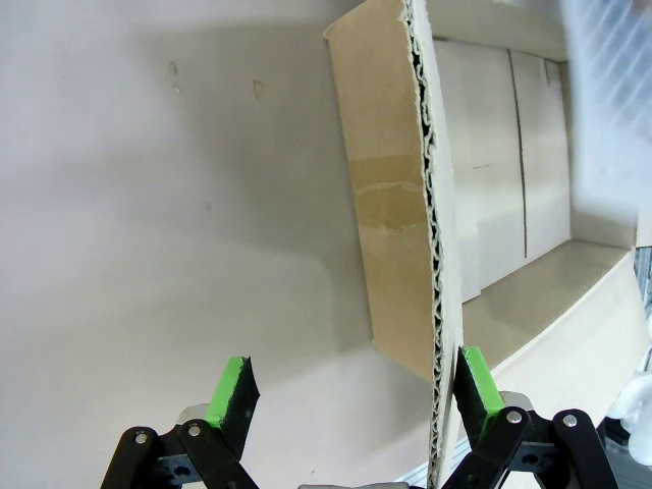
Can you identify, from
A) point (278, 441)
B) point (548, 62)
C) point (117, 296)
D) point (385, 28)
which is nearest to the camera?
point (385, 28)

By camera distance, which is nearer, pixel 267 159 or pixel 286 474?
pixel 267 159

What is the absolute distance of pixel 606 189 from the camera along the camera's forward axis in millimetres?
368

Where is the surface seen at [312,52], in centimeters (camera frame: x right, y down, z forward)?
(-1.0, -14.1, 23.8)

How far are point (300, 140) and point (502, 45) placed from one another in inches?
9.75

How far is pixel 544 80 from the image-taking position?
0.361m

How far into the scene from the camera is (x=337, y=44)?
22.1cm

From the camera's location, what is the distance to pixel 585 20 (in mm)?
246

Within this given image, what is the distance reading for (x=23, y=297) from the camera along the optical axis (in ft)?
0.584

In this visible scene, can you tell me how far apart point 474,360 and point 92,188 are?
220mm

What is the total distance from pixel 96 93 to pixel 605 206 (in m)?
0.537

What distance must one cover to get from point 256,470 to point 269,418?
0.187ft

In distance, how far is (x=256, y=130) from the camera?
0.760 ft

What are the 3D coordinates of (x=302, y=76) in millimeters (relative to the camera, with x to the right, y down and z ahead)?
(-17, -121, 238)

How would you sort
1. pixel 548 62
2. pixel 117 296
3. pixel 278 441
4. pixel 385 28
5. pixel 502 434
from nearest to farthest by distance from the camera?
pixel 502 434 → pixel 385 28 → pixel 117 296 → pixel 278 441 → pixel 548 62

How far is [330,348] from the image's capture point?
0.288 meters

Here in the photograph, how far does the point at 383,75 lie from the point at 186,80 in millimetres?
121

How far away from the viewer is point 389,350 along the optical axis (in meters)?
0.280

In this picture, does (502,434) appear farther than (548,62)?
No

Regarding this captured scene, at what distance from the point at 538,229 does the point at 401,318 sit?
10.27 inches

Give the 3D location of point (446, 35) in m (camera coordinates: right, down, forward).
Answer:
(0.105, -0.186, 0.272)

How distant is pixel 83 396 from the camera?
20.4cm

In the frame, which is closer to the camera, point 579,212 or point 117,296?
point 117,296
